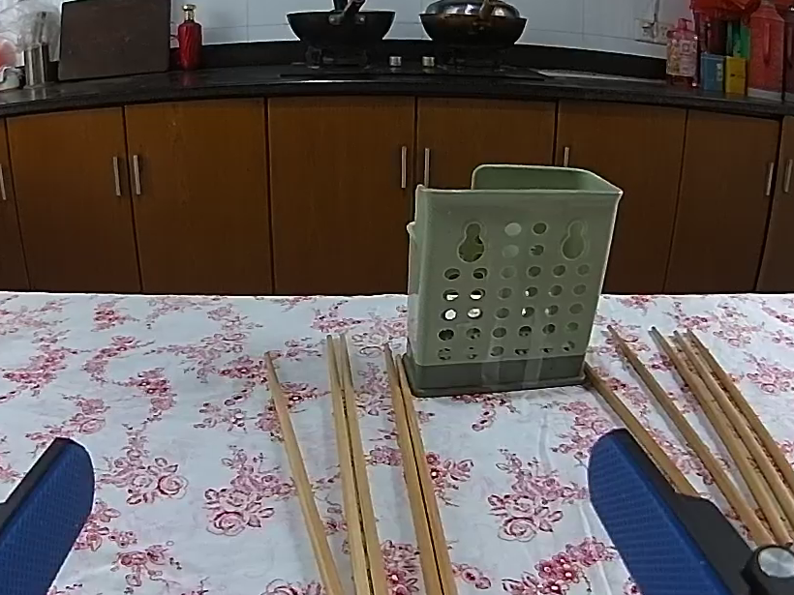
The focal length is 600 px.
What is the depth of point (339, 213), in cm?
156.3
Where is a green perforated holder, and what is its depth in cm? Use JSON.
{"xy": [504, 284], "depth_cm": 36.7}
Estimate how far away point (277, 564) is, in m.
0.256
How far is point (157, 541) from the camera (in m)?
0.265
